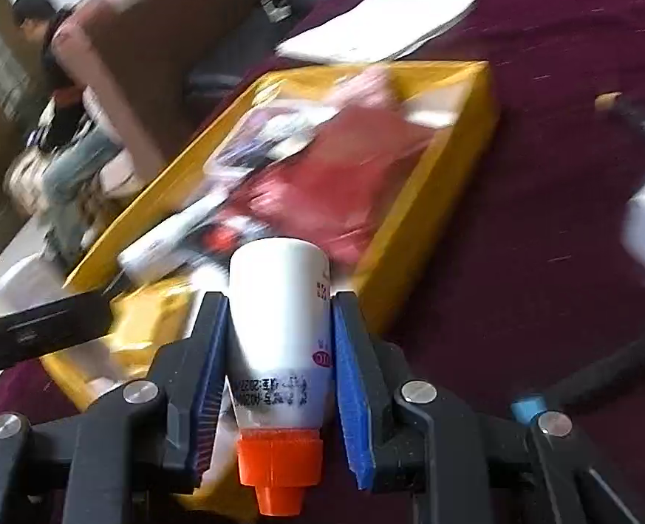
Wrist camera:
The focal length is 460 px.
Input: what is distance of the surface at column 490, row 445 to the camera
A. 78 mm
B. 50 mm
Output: A.
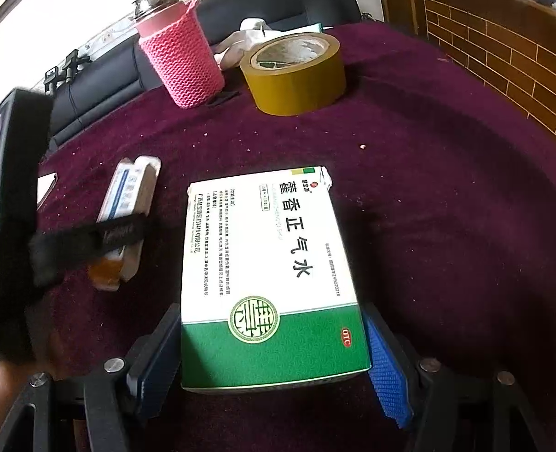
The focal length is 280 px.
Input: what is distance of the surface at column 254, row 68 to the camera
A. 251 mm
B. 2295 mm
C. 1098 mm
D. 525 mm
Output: A.
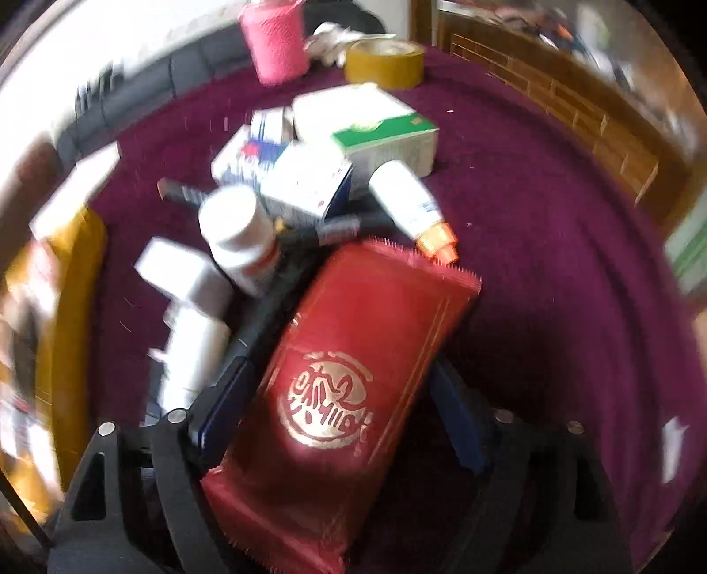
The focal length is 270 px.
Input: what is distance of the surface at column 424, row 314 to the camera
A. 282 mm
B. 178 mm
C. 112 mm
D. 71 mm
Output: C.
